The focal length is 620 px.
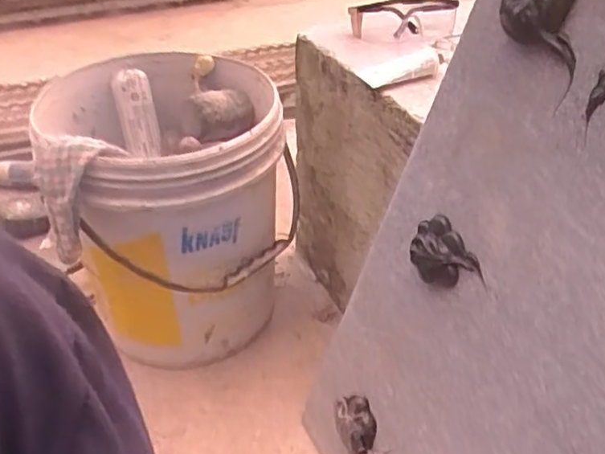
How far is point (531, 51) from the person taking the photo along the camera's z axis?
1.600ft

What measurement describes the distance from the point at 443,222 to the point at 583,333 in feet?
0.54

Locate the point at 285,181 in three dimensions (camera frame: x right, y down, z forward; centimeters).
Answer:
(-3.1, -8.6, 115.9)

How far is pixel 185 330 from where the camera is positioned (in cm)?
86.6

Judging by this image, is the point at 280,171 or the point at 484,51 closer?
the point at 484,51

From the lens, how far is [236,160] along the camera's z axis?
0.70 metres

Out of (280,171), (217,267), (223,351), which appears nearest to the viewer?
(217,267)

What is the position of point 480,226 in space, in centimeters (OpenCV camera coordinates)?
(15.6, -0.1, 53.6)

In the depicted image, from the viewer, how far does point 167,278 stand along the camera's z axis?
0.73m

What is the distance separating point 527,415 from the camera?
0.49 meters

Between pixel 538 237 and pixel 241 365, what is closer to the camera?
pixel 538 237

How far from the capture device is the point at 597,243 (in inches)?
17.26

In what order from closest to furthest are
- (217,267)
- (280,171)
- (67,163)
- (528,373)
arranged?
(528,373) < (67,163) < (217,267) < (280,171)

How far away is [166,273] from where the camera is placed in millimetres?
727

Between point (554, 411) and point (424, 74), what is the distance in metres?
0.40

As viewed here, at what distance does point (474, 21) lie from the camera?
20.95 inches

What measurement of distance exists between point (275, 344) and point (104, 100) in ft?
1.41

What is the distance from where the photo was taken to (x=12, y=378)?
0.622 feet

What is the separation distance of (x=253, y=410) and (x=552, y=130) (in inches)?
21.00

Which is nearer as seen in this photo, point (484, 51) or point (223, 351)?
point (484, 51)

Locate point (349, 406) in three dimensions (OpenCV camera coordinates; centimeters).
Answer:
(5.2, 19.8, 67.8)

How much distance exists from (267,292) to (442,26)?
0.44 m

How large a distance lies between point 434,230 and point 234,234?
278 mm
